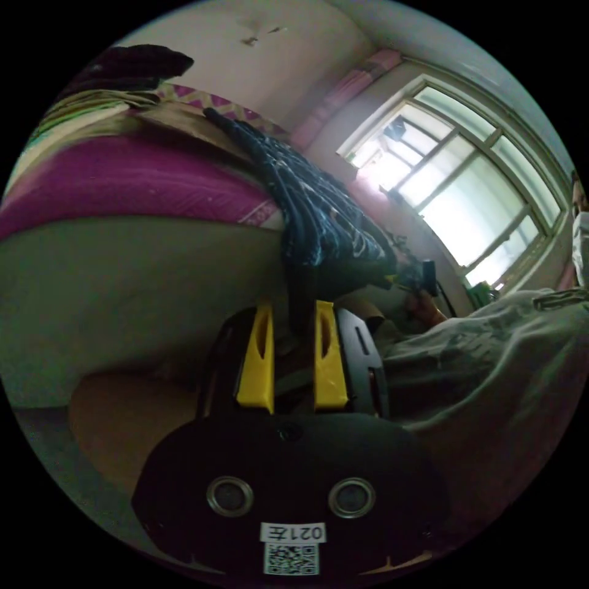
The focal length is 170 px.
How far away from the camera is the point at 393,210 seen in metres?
1.54

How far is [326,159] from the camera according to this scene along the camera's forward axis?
5.984ft

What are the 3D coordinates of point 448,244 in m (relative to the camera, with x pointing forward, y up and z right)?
(1.384, 0.595, 1.624)

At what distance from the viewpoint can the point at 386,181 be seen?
1.64m

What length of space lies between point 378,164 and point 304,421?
2541 millimetres

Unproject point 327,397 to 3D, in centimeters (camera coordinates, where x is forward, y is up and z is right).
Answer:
(6.2, -3.9, 1.2)

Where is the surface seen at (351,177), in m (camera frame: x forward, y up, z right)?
(1.701, 1.452, 0.636)

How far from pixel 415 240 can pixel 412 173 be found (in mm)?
856

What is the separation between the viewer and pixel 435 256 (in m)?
1.41

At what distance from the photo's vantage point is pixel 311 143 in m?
1.87

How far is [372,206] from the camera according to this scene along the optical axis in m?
1.32

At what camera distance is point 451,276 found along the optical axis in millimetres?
1344

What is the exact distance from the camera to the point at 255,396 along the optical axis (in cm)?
6.3

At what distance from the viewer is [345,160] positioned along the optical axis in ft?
5.58

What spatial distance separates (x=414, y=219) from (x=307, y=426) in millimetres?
2061
